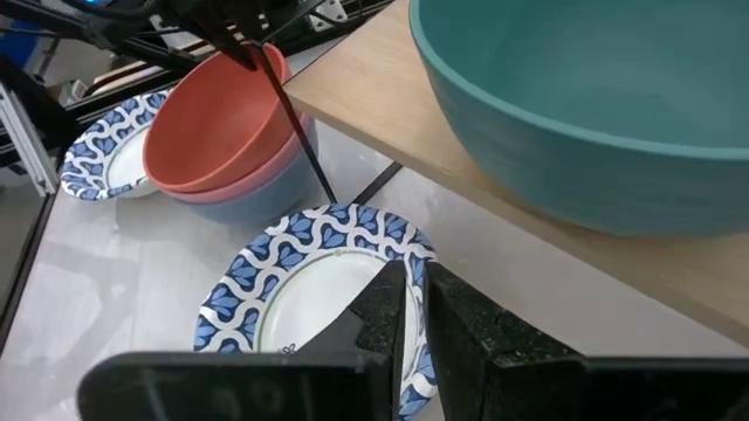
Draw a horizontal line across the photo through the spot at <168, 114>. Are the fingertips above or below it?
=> In the photo, the fingertips are below the spot at <168, 114>.
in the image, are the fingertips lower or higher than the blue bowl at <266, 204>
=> In the image, the fingertips appear lower than the blue bowl at <266, 204>.
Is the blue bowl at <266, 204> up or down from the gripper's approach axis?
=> It's down in the gripper's frame.
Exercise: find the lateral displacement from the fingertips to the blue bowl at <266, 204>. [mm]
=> Should be 109mm left.
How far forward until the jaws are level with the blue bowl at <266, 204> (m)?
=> About 0.209m.
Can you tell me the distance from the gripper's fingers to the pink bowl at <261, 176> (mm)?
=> Around 225mm to the pink bowl at <261, 176>.
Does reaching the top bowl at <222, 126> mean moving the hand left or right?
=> I'm going with left.
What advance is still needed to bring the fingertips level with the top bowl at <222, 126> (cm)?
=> The top bowl at <222, 126>: 29.4cm.
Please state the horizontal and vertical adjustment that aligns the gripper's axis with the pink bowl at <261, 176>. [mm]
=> It's 107mm left and 23mm down.
